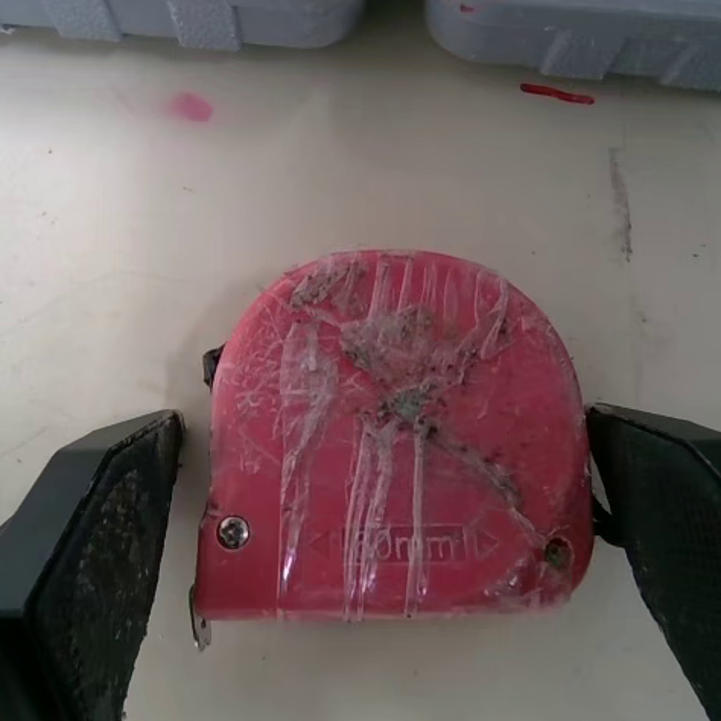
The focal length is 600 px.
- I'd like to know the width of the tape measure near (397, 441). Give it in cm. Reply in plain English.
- Approximately 5.4 cm.
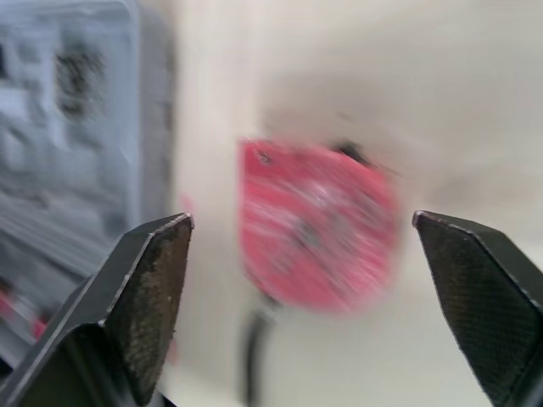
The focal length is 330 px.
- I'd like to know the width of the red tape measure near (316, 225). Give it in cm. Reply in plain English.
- Approximately 5.1 cm.
